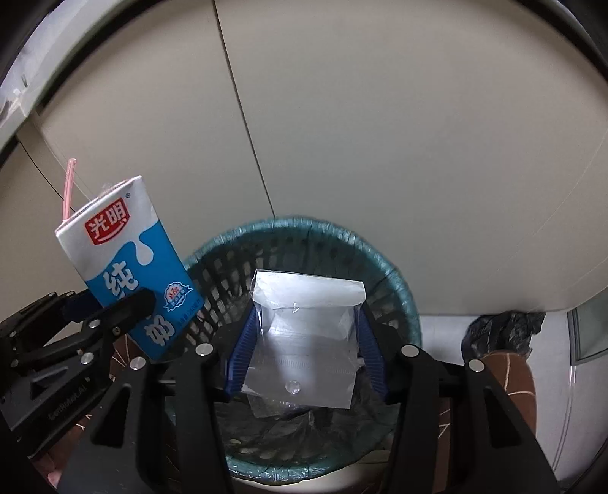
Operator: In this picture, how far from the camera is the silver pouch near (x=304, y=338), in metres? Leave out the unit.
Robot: 0.117
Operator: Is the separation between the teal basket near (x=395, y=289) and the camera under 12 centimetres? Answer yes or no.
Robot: No
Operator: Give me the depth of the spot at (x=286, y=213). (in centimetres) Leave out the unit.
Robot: 29.5
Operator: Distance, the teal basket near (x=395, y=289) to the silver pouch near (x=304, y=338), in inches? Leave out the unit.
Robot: 5.6
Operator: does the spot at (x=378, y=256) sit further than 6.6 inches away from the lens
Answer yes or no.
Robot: Yes
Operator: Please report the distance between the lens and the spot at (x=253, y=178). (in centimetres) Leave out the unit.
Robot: 24.9
